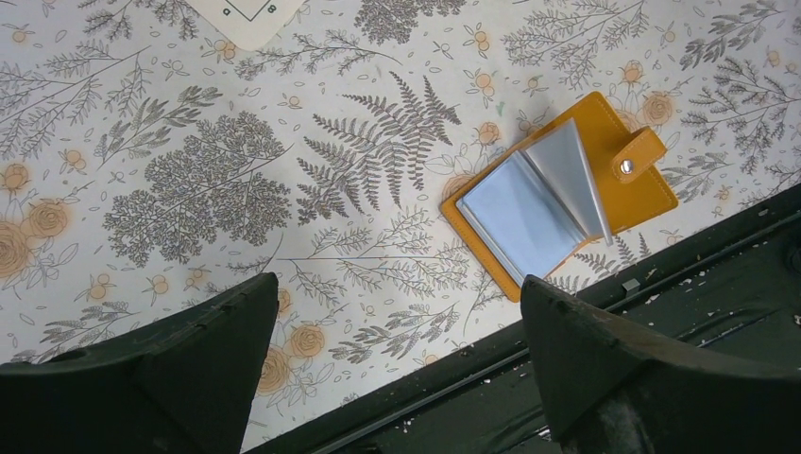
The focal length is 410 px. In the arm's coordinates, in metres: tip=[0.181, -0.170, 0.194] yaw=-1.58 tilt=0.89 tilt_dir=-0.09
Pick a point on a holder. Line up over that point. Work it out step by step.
Holder: at (635, 187)
Where the gripper would land: (378, 257)
Offset right in the picture ≈ 0.184 m
Offset up in the picture ≈ 0.053 m
Picture right, in the arm's axes = (cos(yaw), sin(yaw)) = (cos(-1.58), sin(-1.58)) = (-0.009, -1.000)
Picture up, in the arm's axes = (-sin(yaw), cos(yaw)) = (1.000, -0.009)
Move = offset right × picture right + offset up × picture up = 0.184 × (-0.009, -1.000) + 0.053 × (1.000, -0.009) = (0.051, -0.184) m
Target = tip + move = (0.181, -0.170) + (0.051, -0.184) = (0.232, -0.354) m
Length of the move = √(0.051² + (-0.184)²) = 0.191 m
Lined up to begin with (within 0.02 m)? 0.191 ≥ 0.02, so no
